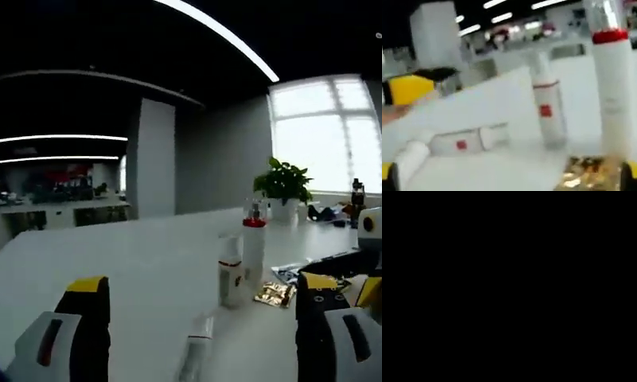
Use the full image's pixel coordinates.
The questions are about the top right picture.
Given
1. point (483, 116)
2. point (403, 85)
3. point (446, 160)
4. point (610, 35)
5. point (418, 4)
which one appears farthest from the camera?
point (418, 4)

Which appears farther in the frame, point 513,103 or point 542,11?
point 542,11

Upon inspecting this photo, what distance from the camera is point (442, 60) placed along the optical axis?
12.654 feet

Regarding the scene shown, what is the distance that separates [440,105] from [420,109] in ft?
0.26

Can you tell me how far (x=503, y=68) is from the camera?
3048 millimetres

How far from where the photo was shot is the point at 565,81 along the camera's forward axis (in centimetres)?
54.5

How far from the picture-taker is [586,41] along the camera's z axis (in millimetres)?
2214

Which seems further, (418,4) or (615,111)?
(418,4)

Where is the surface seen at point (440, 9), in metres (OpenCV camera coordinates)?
(-1.557, -1.921, 3.819)

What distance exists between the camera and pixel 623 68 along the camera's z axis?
0.15 m

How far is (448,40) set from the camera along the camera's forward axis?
3.92 m

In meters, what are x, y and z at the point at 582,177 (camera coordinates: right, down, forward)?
(0.070, 0.081, 0.164)

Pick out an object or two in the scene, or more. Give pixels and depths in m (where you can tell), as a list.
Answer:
- gold sachet [589,177]: 0.160 m
- red label [547,106]: 0.217 m
- red band [610,36]
- white tube [409,160]: 0.229 m

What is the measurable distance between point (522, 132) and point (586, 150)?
0.12m

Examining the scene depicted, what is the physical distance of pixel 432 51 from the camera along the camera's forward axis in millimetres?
3752

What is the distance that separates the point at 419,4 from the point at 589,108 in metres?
4.46

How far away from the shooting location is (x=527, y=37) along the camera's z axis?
15.823ft

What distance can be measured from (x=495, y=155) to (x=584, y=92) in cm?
26.1
